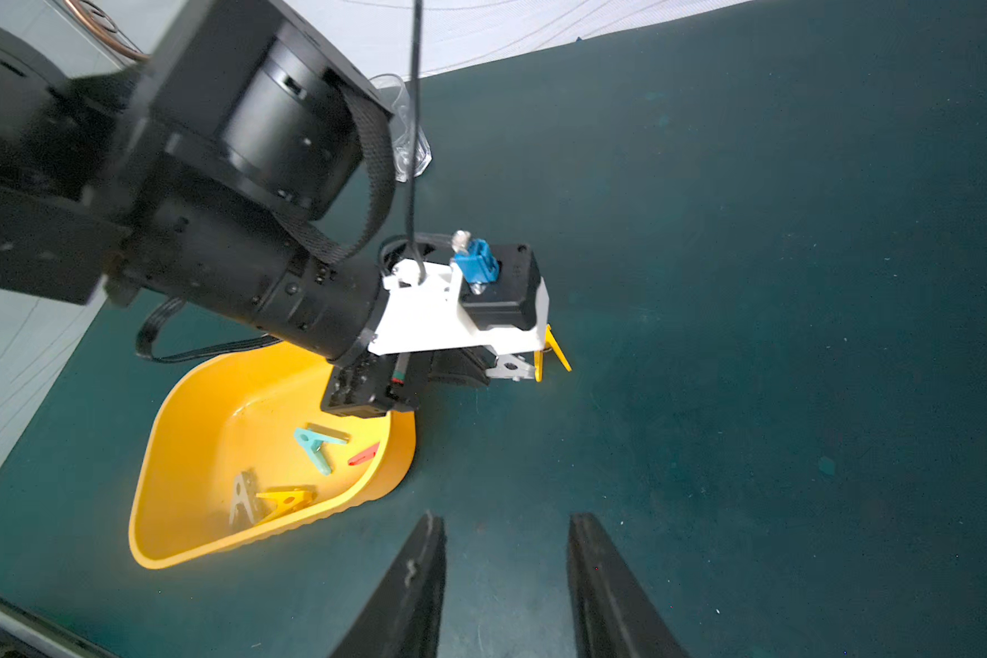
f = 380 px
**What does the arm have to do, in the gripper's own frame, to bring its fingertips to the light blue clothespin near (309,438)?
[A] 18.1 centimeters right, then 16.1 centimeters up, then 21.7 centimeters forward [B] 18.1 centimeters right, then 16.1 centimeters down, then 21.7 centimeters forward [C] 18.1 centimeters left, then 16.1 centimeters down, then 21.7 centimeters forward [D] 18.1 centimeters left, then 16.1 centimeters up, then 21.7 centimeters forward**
C

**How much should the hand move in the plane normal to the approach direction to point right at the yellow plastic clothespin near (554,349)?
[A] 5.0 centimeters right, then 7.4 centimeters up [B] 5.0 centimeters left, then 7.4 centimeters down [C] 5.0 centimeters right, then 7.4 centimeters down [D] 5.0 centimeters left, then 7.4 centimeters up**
C

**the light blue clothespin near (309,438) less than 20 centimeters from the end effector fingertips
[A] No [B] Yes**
A

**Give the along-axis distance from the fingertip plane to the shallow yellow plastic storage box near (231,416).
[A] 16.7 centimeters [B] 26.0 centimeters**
B

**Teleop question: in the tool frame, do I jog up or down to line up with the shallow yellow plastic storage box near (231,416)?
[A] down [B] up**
A

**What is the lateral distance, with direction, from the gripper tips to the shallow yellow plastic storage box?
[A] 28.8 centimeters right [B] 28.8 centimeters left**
B

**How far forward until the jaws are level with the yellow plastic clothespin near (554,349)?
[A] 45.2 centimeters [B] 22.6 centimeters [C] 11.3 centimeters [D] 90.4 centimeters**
B

